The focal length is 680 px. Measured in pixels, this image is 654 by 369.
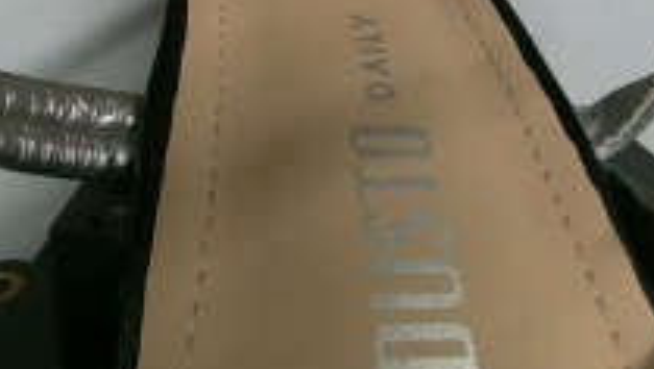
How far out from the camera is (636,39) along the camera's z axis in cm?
15.2

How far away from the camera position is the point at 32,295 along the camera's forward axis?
69mm

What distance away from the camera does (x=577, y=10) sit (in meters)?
0.152

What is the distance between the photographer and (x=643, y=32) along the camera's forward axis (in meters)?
0.153

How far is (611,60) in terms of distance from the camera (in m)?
0.149

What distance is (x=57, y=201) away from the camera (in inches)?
4.59

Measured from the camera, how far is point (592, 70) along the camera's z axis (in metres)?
0.148

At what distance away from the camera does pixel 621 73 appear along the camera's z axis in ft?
0.487
